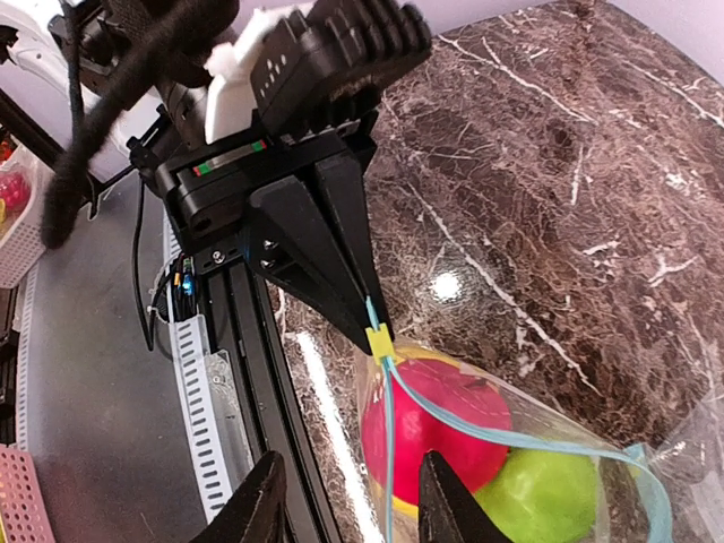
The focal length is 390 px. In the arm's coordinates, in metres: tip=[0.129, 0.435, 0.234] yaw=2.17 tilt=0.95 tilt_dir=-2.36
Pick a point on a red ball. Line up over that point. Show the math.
Red ball: pixel (436, 379)
Spot straight below the gripper: (399, 463)
Error right in the picture ≈ 0.019 m
Error up in the picture ≈ 0.040 m
Picture right, in the arm's axes = (cos(yaw), sin(yaw)) = (cos(2.17), sin(2.17)) = (-0.564, 0.826)
Picture up, in the arm's axes = (-sin(yaw), cos(yaw)) = (-0.826, -0.564)
Move = error right × picture right + error up × picture up = 0.019 × (-0.564, 0.826) + 0.040 × (-0.826, -0.564) = (-0.044, -0.007) m
New position = tip + move = (0.129, 0.435) + (-0.044, -0.007) = (0.085, 0.428) m
Length of the move = √((-0.044)² + (-0.007)²) = 0.045 m
Already lined up (within 0.02 m)? 0.045 ≥ 0.02, so no
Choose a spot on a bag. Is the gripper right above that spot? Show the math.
Bag: pixel (546, 480)
Spot straight below the gripper: (399, 463)
Error right in the picture ≈ 0.073 m
Error up in the picture ≈ -0.017 m
Picture right, in the arm's axes = (cos(yaw), sin(yaw)) = (cos(2.17), sin(2.17)) = (-0.564, 0.826)
Picture up, in the arm's axes = (-sin(yaw), cos(yaw)) = (-0.826, -0.564)
Move = error right × picture right + error up × picture up = 0.073 × (-0.564, 0.826) + (-0.017) × (-0.826, -0.564) = (-0.027, 0.070) m
New position = tip + move = (0.129, 0.435) + (-0.027, 0.070) = (0.102, 0.505) m
Length of the move = √((-0.027)² + 0.070²) = 0.075 m
Lined up (within 0.02 m)? 0.075 ≥ 0.02, so no
